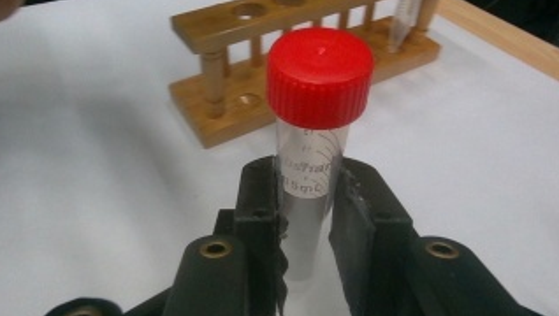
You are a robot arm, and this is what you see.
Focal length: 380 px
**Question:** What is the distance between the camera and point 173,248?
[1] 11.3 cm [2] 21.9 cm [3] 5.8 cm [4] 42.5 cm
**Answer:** [2] 21.9 cm

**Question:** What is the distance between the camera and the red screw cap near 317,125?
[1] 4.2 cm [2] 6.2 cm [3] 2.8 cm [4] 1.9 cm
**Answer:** [2] 6.2 cm

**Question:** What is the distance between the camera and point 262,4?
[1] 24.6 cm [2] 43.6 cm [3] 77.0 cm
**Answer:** [1] 24.6 cm

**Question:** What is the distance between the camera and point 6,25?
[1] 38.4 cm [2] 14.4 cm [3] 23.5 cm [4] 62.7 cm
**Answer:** [1] 38.4 cm

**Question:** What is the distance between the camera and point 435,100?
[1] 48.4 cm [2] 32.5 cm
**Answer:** [2] 32.5 cm

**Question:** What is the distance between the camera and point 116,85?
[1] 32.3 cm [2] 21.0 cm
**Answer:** [1] 32.3 cm

